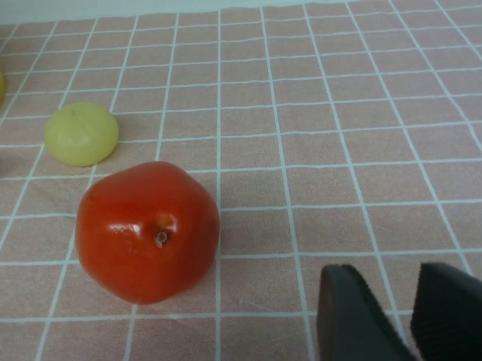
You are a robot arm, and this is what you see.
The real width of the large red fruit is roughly 7.7 cm.
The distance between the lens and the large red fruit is 21.9 cm.
